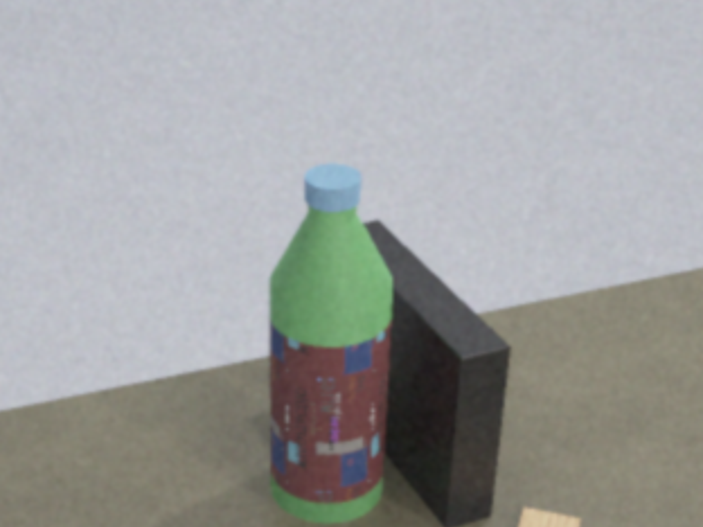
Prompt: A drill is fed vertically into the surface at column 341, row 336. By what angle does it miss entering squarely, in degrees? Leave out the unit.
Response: 90

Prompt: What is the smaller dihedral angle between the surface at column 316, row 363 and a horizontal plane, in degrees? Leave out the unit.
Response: 90

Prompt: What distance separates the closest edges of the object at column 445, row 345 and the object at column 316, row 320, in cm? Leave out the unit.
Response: 1.3

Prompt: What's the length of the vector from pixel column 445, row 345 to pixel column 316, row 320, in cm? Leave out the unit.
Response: 7.4

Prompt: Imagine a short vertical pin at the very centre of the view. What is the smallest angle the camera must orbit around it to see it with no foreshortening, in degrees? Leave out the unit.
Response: 30

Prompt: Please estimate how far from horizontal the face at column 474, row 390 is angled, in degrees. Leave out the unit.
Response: 90

